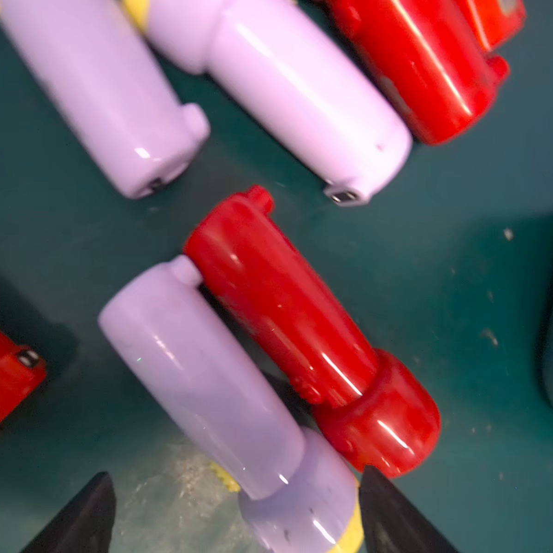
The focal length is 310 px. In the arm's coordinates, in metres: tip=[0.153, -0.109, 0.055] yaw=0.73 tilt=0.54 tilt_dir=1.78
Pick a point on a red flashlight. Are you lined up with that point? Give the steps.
Red flashlight: pixel (296, 307)
Going straight down, the gripper lands at: (225, 450)
Gap right in the image ≈ 0.027 m
Gap up in the image ≈ 0.045 m
Image right, in the arm's axes = (cos(yaw), sin(yaw)) = (cos(0.73), sin(0.73)) = (0.745, 0.667)
Image up, in the arm's axes = (-sin(yaw), cos(yaw)) = (-0.667, 0.745)
Move = gap right * image right + gap up * image up = 0.027 * (0.745, 0.667) + 0.045 * (-0.667, 0.745) = (-0.010, 0.052) m
Target = tip + move = (0.153, -0.109) + (-0.010, 0.052) = (0.143, -0.057) m
Distance to move = sqrt((-0.010)^2 + 0.052^2) = 0.053 m
Lined up (within 0.02 m)? 0.053 >= 0.02, so no
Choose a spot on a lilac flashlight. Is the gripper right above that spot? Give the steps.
Lilac flashlight: pixel (204, 383)
Going straight down, the gripper lands at: (225, 450)
Gap right in the image ≈ -0.008 m
Gap up in the image ≈ 0.022 m
Image right, in the arm's axes = (cos(yaw), sin(yaw)) = (cos(0.73), sin(0.73)) = (0.745, 0.667)
Image up, in the arm's axes = (-sin(yaw), cos(yaw)) = (-0.667, 0.745)
Move = gap right * image right + gap up * image up = -0.008 * (0.745, 0.667) + 0.022 * (-0.667, 0.745) = (-0.021, 0.011) m
Target = tip + move = (0.153, -0.109) + (-0.021, 0.011) = (0.132, -0.098) m
Distance to move = sqrt((-0.021)^2 + 0.011^2) = 0.024 m
Lined up (within 0.02 m)? 0.024 >= 0.02, so no
